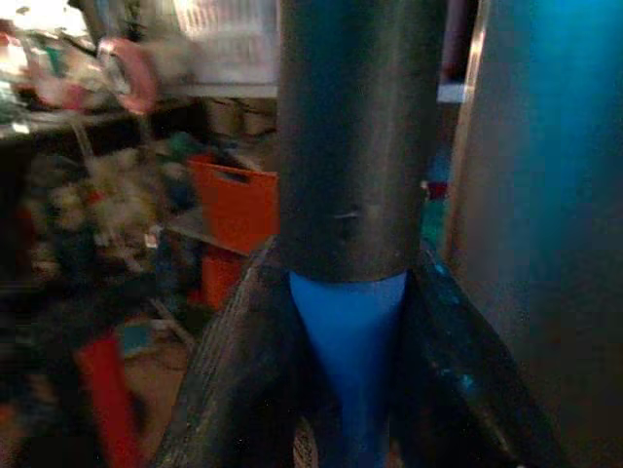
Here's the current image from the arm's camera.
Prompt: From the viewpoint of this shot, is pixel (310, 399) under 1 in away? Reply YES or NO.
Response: NO.

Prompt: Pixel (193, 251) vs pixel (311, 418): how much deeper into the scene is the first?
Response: 40 in.

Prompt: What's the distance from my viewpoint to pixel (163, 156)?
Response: 38 in.

